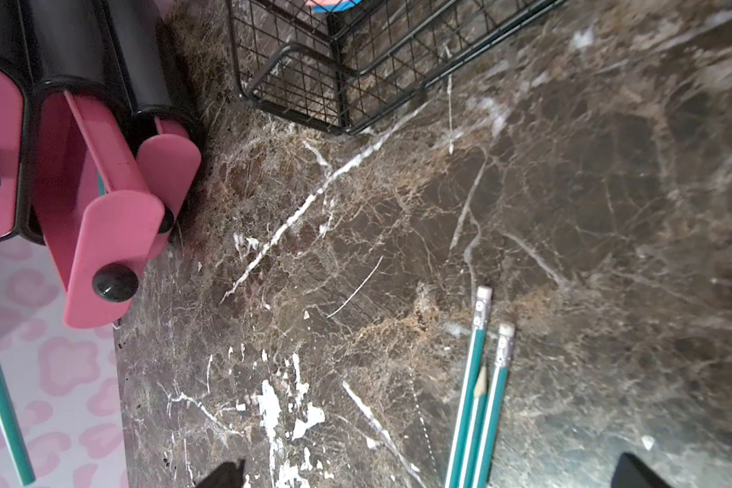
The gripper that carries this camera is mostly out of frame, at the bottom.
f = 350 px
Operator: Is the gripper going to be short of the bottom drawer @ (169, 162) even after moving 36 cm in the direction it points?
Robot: nope
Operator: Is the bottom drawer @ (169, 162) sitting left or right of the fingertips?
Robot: left
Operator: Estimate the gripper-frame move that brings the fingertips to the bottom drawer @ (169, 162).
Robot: 23.6 cm left, 3.7 cm up, 28.3 cm forward
